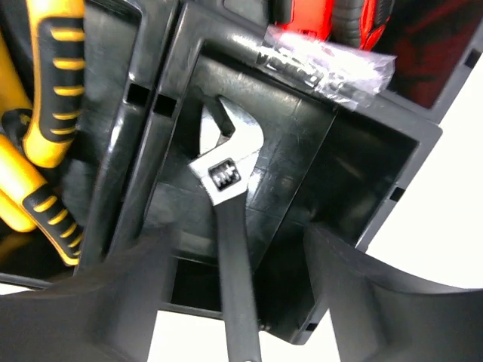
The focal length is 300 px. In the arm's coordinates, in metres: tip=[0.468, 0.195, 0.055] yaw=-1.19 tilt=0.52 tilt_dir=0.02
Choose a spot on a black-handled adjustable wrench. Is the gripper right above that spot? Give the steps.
Black-handled adjustable wrench: at (226, 181)
Going straight down, the gripper lands at: (233, 209)
Offset right in the image ≈ -0.003 m
Offset up in the image ≈ 0.016 m
Image right, in the arm's axes = (cos(yaw), sin(yaw)) = (cos(-1.19), sin(-1.19)) = (0.372, -0.928)
Image up, in the arm's axes = (-sin(yaw), cos(yaw)) = (0.928, 0.372)
Move = offset right × image right + offset up × image up = -0.003 × (0.372, -0.928) + 0.016 × (0.928, 0.372) = (0.014, 0.009) m
Goal = tip + move = (0.468, 0.195) + (0.014, 0.009) = (0.482, 0.204) m
Length of the move = √(0.014² + 0.009²) = 0.017 m
Lined up (within 0.02 m)? 0.017 < 0.02, so yes
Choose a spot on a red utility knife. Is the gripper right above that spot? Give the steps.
Red utility knife: at (308, 15)
Going straight down, the gripper lands at: (233, 209)
Offset right in the image ≈ 0.044 m
Offset up in the image ≈ 0.102 m
Image right, in the arm's axes = (cos(yaw), sin(yaw)) = (cos(-1.19), sin(-1.19)) = (0.372, -0.928)
Image up, in the arm's axes = (-sin(yaw), cos(yaw)) = (0.928, 0.372)
Move = offset right × image right + offset up × image up = 0.044 × (0.372, -0.928) + 0.102 × (0.928, 0.372) = (0.111, -0.003) m
Goal = tip + move = (0.468, 0.195) + (0.111, -0.003) = (0.579, 0.192) m
Length of the move = √(0.111² + (-0.003)²) = 0.111 m
Lined up (within 0.02 m)? 0.111 ≥ 0.02, so no
